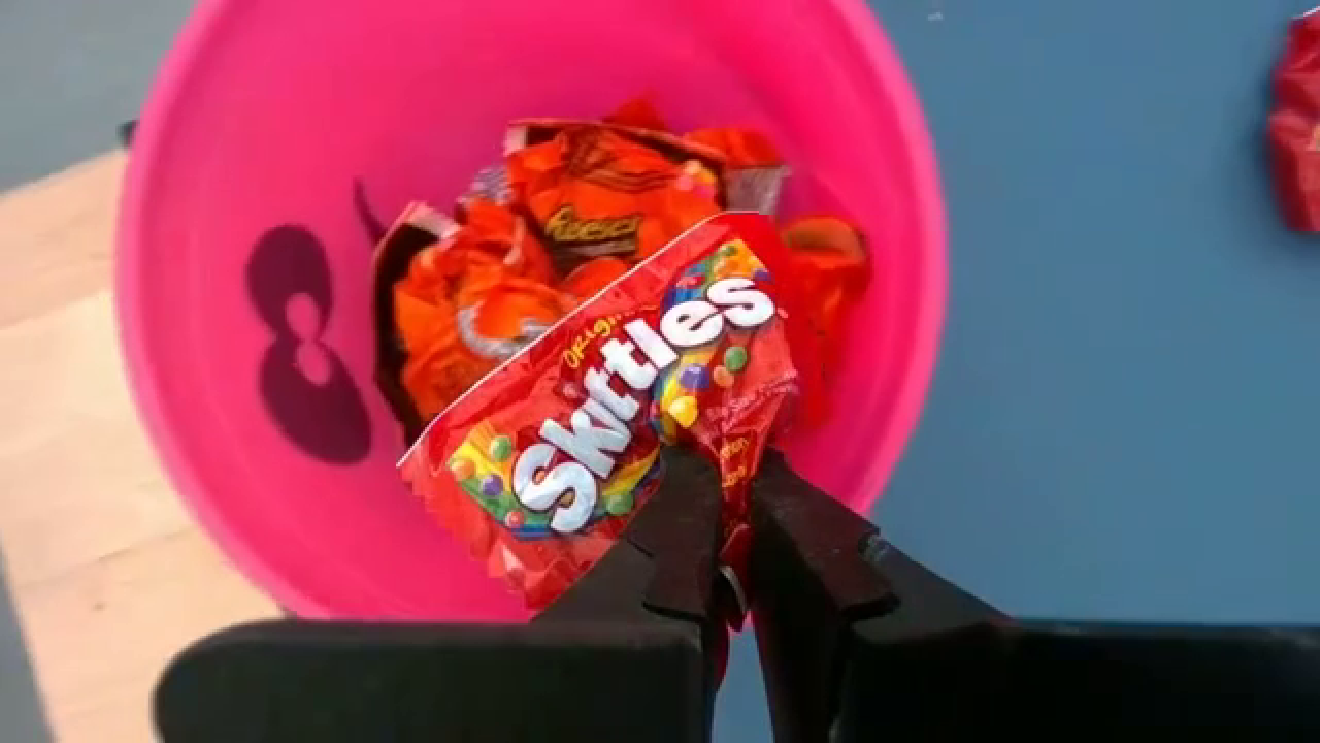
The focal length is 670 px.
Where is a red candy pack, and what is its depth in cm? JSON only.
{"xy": [663, 370], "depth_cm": 10.4}
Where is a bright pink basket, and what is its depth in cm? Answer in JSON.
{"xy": [333, 106], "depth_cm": 14.7}
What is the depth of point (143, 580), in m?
0.23
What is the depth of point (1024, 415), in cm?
21.6
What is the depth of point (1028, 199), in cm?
21.6
